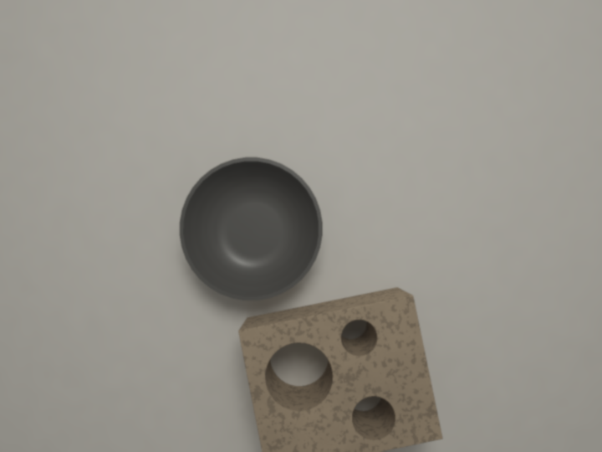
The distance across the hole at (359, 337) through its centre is 1.0 inches.
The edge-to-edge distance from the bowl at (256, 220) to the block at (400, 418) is 0.6 inches.
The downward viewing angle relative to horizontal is 89°.
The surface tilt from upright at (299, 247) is 44°.
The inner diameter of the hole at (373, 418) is 1.2 inches.
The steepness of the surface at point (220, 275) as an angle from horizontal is 55°.
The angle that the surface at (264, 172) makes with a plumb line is 35°.
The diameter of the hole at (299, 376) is 1.9 inches.
